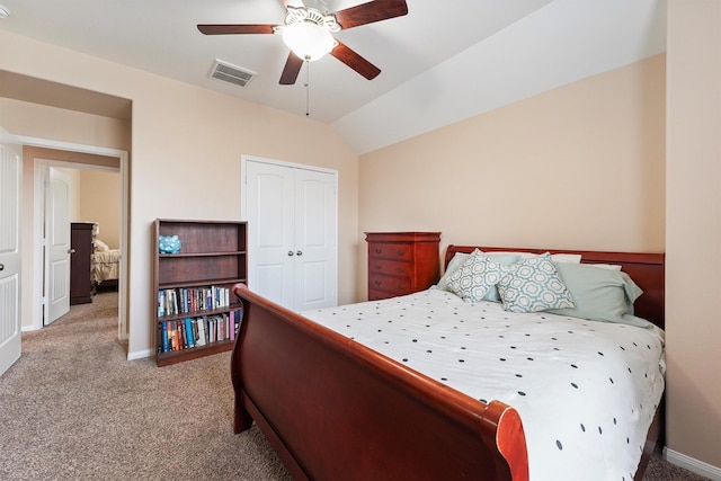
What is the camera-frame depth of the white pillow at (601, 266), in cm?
197.2
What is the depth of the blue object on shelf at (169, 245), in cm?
287.9
